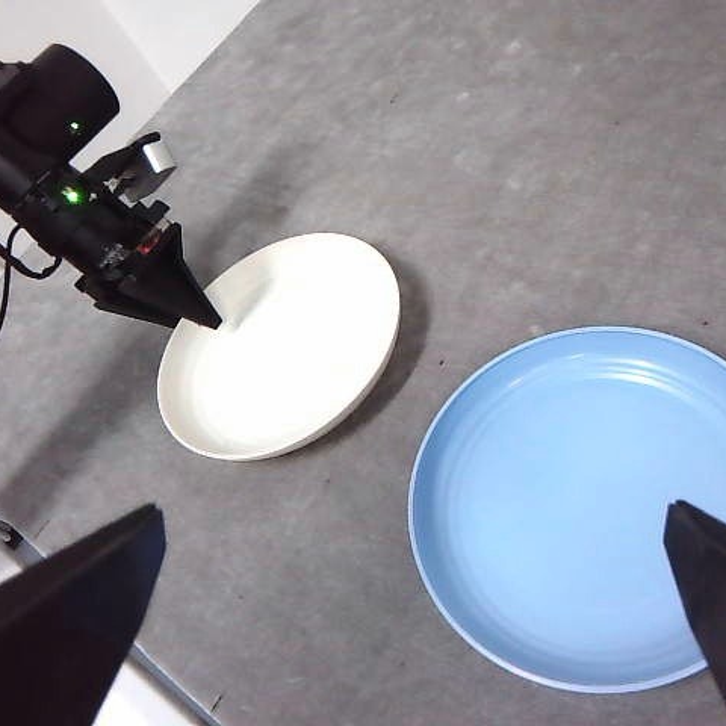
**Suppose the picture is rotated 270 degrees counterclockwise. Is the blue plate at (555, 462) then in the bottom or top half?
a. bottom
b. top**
a.

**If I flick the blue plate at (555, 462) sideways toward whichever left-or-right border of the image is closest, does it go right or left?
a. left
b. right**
b.

